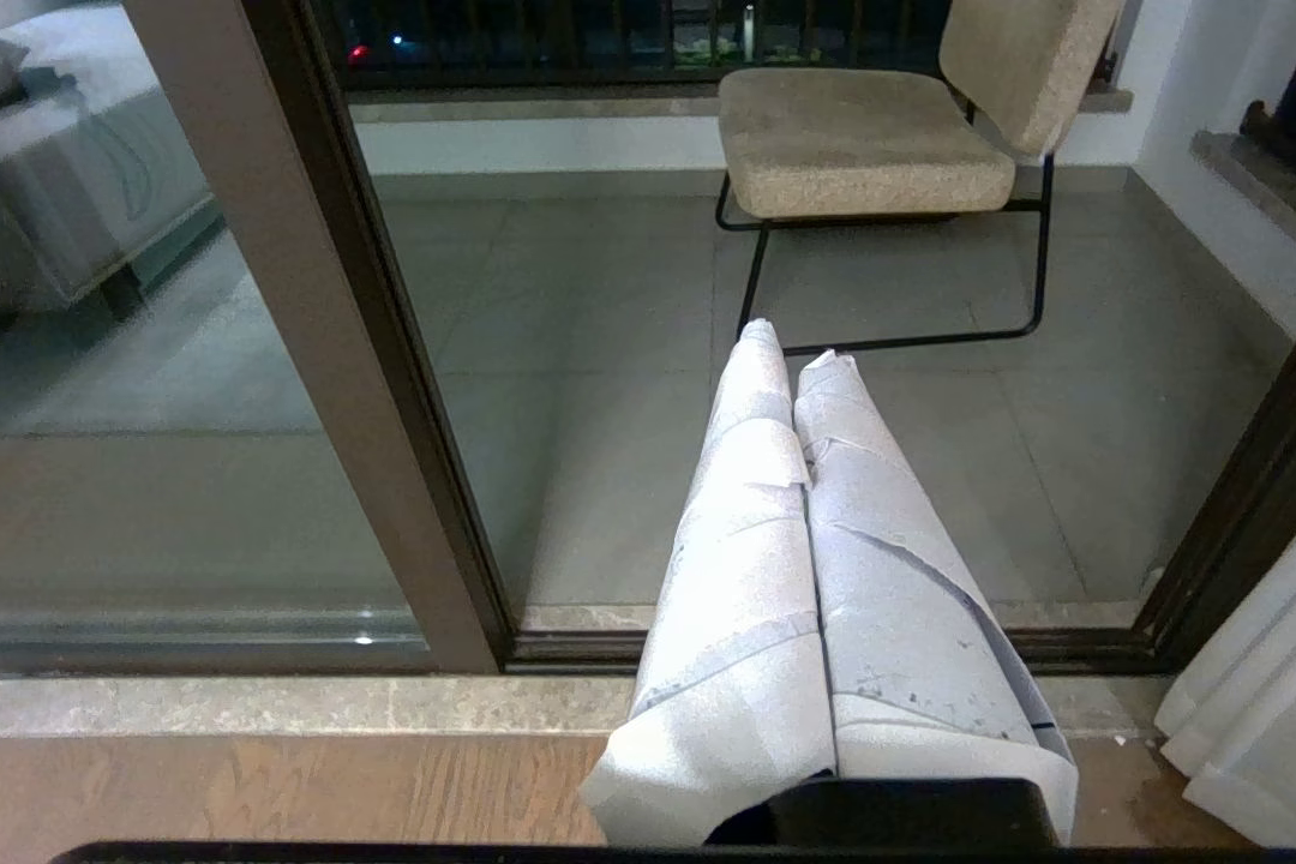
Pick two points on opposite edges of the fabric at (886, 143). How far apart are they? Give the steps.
Physical size: about 51.6 cm
Opposite edges: (723, 143), (988, 143)
Size in the image = 988 - 723 = 265 px
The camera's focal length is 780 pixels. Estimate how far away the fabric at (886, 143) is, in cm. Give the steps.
Distance from the camera = focal length * physical size / size in the image = 780 * 51.6 / 265 = 151.9 cm
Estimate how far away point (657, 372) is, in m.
1.621
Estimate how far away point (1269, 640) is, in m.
0.781
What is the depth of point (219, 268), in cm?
184.9
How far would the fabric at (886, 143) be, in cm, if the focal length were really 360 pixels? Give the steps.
Distance from the camera = focal length * physical size / size in the image = 360 * 51.6 / 265 = 70.1 cm
